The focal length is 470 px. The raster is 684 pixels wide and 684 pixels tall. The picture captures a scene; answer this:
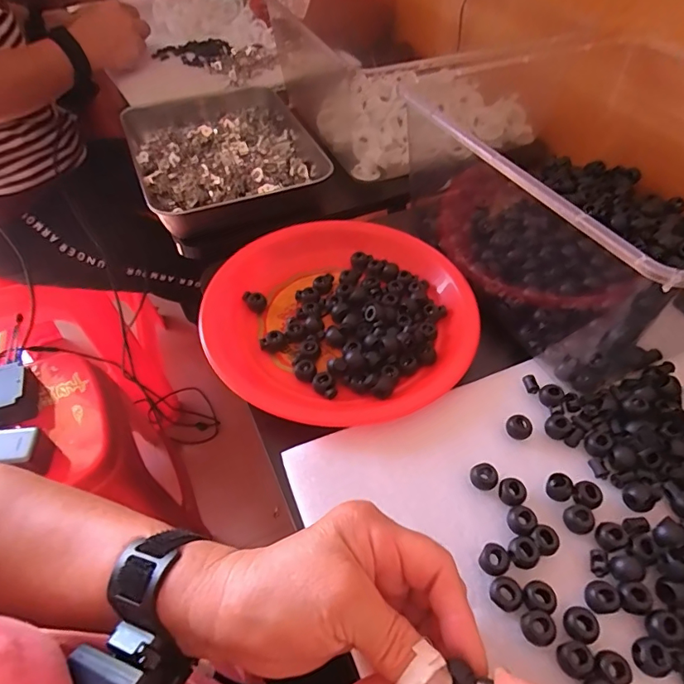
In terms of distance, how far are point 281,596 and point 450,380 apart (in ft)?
0.65

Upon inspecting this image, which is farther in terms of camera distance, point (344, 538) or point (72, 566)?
point (72, 566)

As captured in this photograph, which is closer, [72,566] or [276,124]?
[72,566]

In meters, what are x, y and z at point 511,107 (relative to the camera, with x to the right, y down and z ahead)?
(0.224, -0.310, 0.616)

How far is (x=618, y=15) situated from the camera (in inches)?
19.54

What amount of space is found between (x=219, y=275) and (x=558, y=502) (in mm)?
324

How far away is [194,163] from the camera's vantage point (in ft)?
1.78

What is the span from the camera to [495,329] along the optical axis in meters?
0.40

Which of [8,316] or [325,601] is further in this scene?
[8,316]

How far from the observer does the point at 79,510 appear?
0.29 metres

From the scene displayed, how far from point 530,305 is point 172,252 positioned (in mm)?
718

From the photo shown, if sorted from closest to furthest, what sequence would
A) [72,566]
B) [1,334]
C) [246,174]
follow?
1. [72,566]
2. [246,174]
3. [1,334]

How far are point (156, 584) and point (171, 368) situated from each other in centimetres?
108.1

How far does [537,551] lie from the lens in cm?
28.1

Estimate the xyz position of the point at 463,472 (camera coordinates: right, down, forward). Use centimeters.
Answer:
(8.4, 9.0, 32.2)

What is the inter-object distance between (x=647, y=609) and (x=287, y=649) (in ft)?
0.66

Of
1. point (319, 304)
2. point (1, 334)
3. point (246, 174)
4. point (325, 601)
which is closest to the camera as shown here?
point (325, 601)

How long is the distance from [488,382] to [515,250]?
0.13 metres

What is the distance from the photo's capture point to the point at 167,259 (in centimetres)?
90.6

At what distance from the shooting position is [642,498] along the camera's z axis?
0.30 meters

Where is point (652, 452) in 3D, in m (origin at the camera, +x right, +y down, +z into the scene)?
(0.208, 0.074, 0.314)

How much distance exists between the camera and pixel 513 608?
263mm

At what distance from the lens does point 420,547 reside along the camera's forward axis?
0.23 metres
